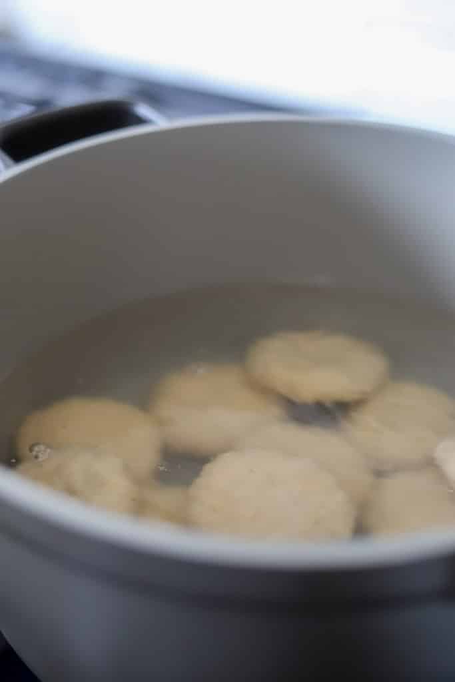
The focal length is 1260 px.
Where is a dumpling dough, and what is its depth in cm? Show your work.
Position in the image: (268, 498)
Endpoints: (190, 488), (353, 509)
Apparent span = √((353 - 190)² + (509 - 488)²) = 164 px
True span ≈ 5.3 cm
Depth = focal length × true span / apparent span = 1260 × 5.3 / 164 = 40.7 cm
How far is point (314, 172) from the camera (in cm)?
52.8
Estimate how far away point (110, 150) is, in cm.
49.9
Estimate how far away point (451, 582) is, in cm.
30.1
